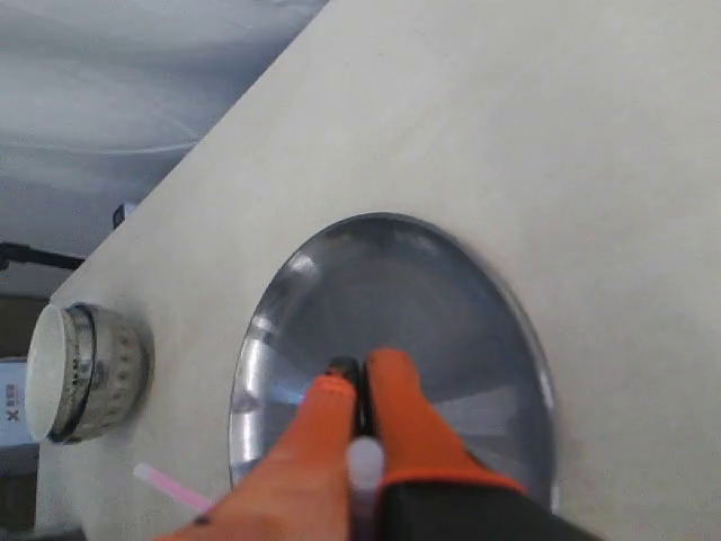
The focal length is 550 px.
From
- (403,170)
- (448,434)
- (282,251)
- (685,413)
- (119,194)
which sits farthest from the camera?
(119,194)

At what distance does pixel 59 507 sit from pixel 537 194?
0.660 meters

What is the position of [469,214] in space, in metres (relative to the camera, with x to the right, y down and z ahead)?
(0.066, -0.019, 0.328)

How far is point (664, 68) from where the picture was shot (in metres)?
0.266

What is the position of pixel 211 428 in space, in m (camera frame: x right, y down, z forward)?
(-0.124, 0.153, 0.471)

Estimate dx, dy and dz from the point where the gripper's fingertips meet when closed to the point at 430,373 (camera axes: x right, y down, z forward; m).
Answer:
(0.040, 0.039, 0.201)

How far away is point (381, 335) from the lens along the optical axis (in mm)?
354

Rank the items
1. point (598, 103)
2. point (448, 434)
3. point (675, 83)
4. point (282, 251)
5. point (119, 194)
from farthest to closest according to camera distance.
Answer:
point (119, 194) → point (282, 251) → point (598, 103) → point (675, 83) → point (448, 434)

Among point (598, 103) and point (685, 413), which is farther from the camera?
point (598, 103)

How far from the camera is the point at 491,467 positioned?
28.2 cm

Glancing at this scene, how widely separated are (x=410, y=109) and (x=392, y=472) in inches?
13.09

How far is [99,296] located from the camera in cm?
69.8

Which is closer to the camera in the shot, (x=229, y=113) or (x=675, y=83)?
(x=675, y=83)

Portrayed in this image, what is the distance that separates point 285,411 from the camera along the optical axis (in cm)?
40.2

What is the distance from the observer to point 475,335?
0.996 feet

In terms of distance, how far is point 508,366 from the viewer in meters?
0.284

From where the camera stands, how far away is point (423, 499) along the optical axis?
0.218ft

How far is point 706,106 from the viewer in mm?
249

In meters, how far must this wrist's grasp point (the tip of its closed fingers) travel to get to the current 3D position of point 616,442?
0.177

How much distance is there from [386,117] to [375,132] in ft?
0.044

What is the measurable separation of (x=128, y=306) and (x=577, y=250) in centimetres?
51.8

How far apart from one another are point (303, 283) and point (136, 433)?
28.3 cm

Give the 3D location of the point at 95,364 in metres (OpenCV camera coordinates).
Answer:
(-0.238, 0.106, 0.506)

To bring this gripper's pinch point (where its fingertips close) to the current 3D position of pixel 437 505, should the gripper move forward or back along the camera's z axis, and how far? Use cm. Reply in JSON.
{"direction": "back", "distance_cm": 5.5}

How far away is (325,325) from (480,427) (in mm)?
139

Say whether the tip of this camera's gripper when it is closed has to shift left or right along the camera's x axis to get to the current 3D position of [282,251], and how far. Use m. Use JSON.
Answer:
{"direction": "left", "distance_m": 0.064}

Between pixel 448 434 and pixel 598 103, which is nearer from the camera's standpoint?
pixel 448 434
